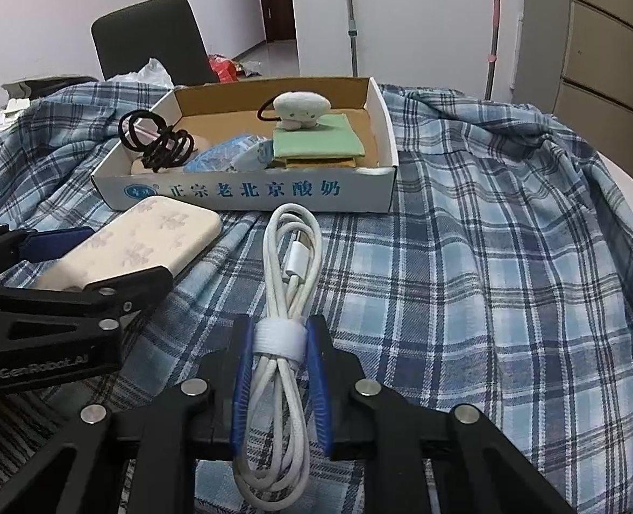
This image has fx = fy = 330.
Point [443, 341] lies at roughly 17.0 cm from the camera.
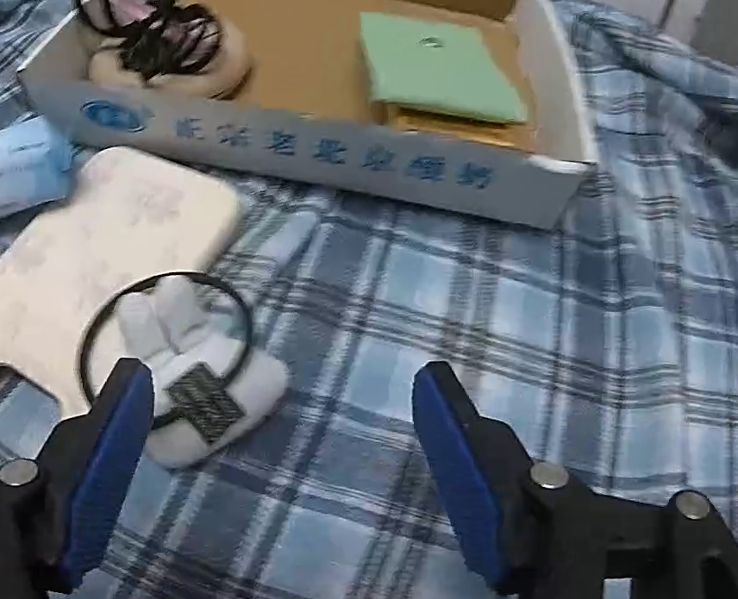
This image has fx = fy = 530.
Point [474, 282] lies at roughly 20.2 cm from the camera.
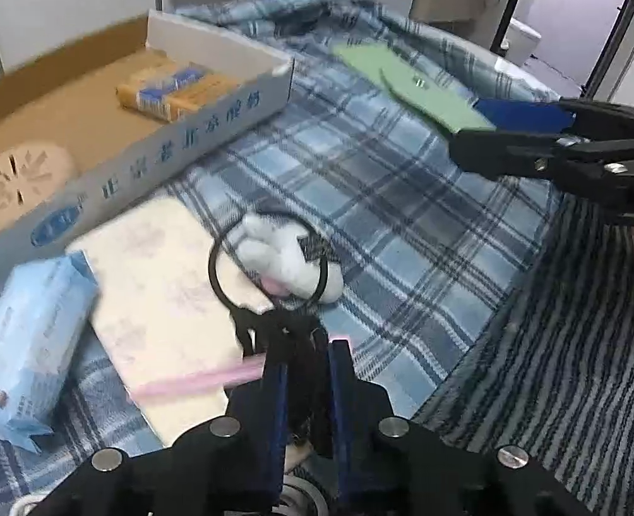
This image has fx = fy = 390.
Point [0, 282] lies at roughly 14.0 cm from the camera.
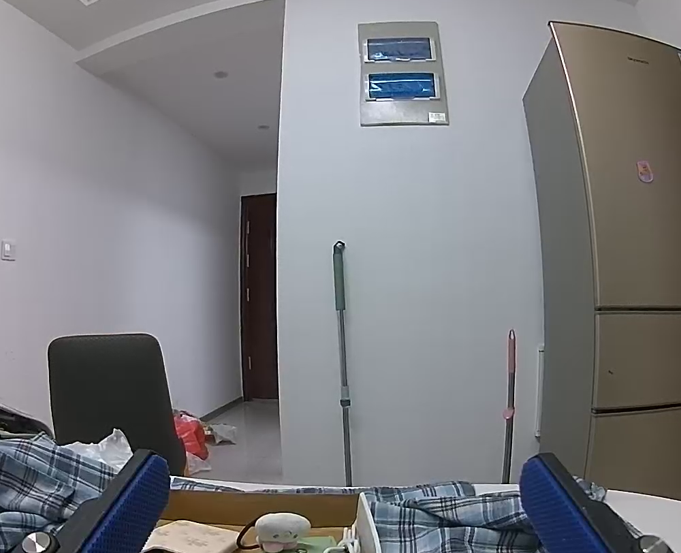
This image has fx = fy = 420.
Point [18, 246] lies at roughly 154.8 cm from the camera.
